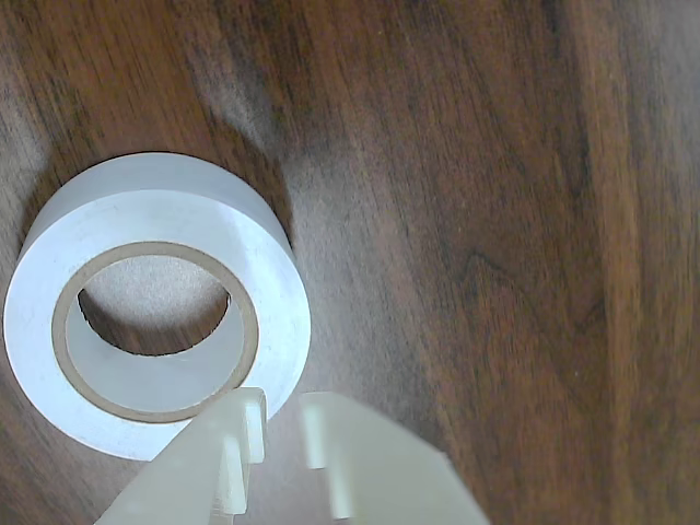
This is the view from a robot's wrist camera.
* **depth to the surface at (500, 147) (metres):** 0.152
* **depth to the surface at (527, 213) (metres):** 0.166
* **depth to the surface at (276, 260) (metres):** 0.115
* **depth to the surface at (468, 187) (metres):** 0.155
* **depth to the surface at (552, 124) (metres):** 0.154
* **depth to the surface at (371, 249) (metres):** 0.156
